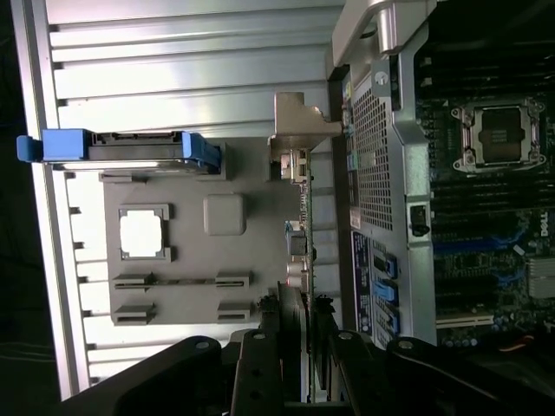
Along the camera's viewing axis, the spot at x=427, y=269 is 22.0 cm out.
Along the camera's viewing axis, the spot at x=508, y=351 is 37.0 cm out.
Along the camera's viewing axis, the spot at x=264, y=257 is 38.4 cm out.
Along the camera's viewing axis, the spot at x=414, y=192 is 21.7 cm out.
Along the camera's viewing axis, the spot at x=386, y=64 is 22.6 cm out.
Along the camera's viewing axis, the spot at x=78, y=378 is 39.6 cm out.
